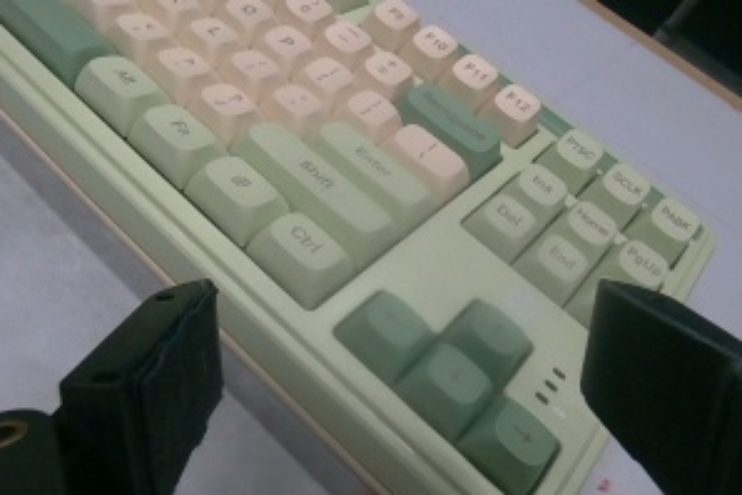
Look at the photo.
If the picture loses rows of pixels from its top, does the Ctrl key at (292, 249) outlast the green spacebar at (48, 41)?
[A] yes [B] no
[A] yes
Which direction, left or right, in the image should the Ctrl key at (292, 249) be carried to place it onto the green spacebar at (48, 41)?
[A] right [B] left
[B] left
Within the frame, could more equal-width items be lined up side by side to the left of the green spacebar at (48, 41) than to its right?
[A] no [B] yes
[A] no
